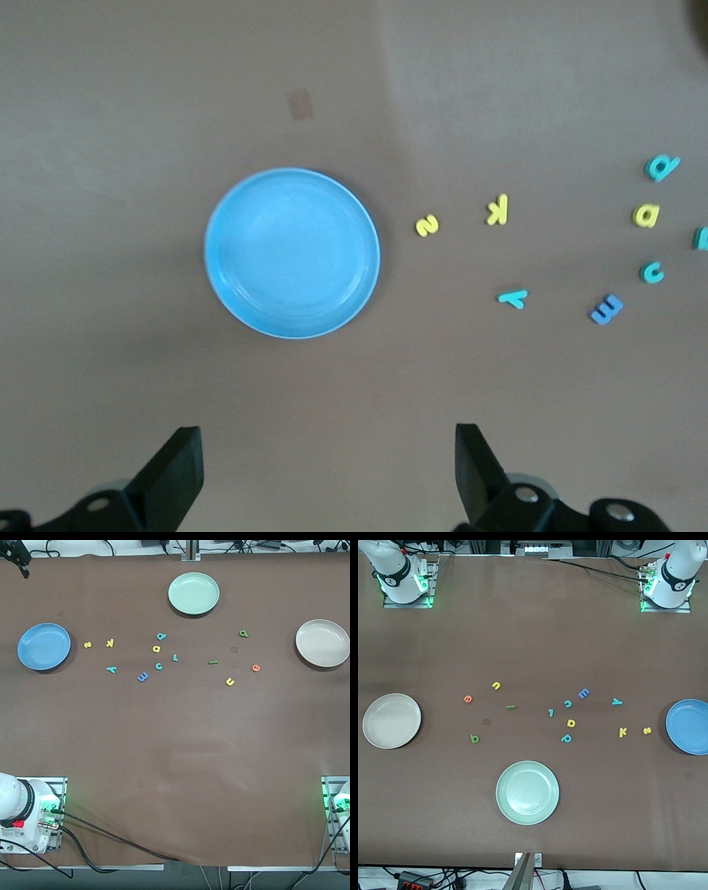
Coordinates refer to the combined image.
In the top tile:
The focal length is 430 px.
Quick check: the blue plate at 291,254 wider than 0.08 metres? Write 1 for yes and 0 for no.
1
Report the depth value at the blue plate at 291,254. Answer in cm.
50.4
